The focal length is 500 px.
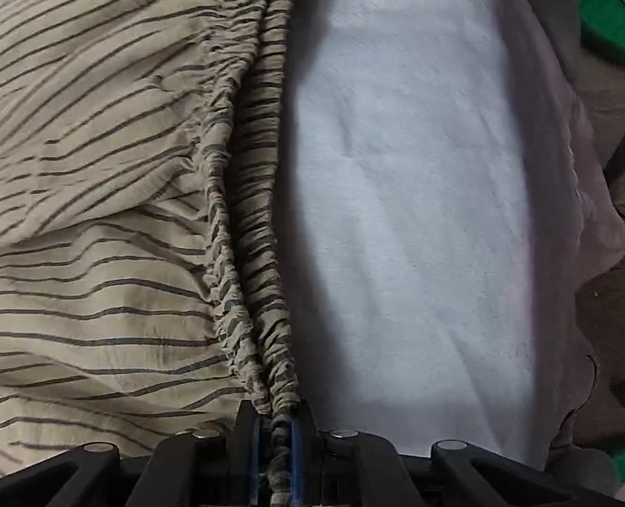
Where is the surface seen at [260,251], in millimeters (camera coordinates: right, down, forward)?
(-16, -1, 155)

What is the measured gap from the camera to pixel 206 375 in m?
0.153

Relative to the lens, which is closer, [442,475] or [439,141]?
[442,475]

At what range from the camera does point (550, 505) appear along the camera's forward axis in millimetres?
65

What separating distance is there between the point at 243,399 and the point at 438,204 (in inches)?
3.45

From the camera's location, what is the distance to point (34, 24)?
0.211m

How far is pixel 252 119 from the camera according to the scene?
17.2 centimetres

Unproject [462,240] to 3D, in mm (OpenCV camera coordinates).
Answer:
(47, -4, 151)

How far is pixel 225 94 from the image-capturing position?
0.536ft

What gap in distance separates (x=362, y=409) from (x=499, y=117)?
10.6cm

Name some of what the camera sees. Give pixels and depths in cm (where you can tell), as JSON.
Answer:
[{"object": "pale bed sheet", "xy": [408, 170], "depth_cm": 16.2}, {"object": "green slipper", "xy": [608, 17]}]

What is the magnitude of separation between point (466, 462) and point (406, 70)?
0.134m

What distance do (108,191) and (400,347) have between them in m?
0.120

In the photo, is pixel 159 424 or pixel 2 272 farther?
pixel 2 272

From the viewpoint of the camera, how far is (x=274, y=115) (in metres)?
0.173

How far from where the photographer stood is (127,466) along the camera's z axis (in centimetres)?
8.8

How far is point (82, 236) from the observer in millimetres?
185
